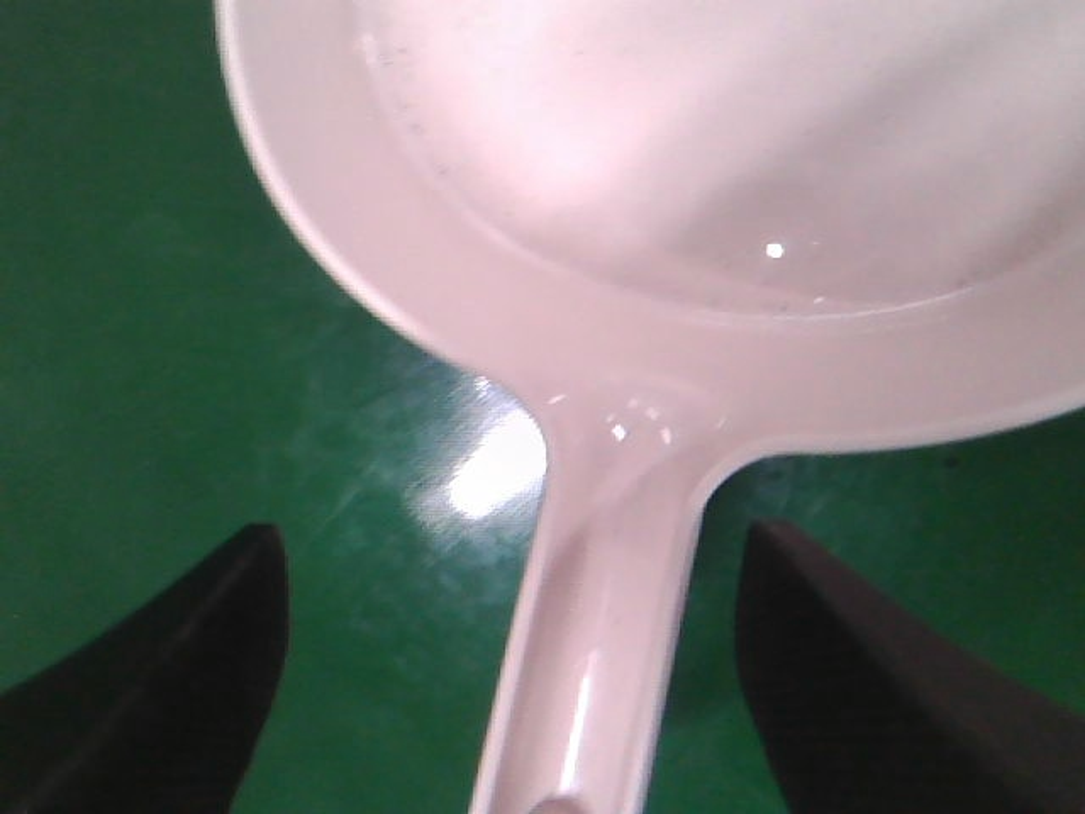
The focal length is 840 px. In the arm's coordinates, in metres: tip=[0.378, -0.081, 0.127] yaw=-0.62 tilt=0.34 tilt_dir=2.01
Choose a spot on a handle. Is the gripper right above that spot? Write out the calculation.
Handle: pixel (582, 687)
Where the gripper would land: (574, 492)
Error right in the picture: about 0.004 m
Error up in the picture: about -0.034 m
Picture right, in the arm's axes = (cos(yaw), sin(yaw)) = (cos(-0.62), sin(-0.62)) = (0.814, -0.581)
Picture up, in the arm's axes = (-sin(yaw), cos(yaw)) = (0.581, 0.814)
Move = error right * picture right + error up * picture up = 0.004 * (0.814, -0.581) + (-0.034) * (0.581, 0.814) = (-0.016, -0.030) m
Target = tip + move = (0.378, -0.081) + (-0.016, -0.030) = (0.362, -0.111) m
Distance to move = sqrt((-0.016)^2 + (-0.030)^2) = 0.034 m
Lined up (within 0.02 m)? 0.034 >= 0.02, so no
